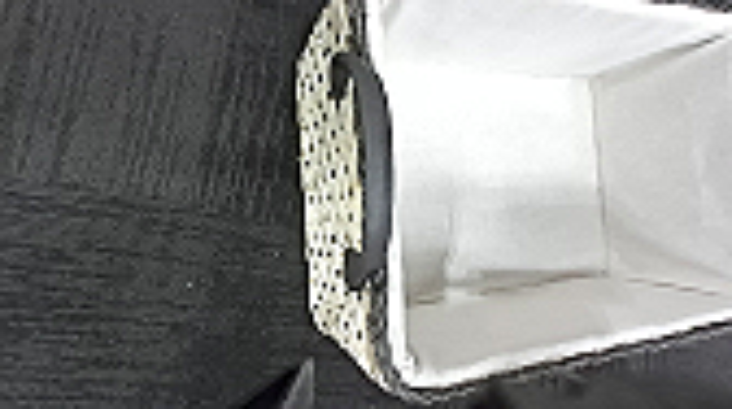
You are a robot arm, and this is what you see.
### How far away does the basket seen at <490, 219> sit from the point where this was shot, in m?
around 0.440 m

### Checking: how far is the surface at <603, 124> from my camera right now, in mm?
around 462 mm

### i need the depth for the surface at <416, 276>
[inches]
around 16.0 in

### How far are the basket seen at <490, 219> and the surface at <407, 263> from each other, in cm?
around 11.3 cm

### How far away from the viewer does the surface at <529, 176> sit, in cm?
around 45.7 cm

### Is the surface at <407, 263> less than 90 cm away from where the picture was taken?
yes

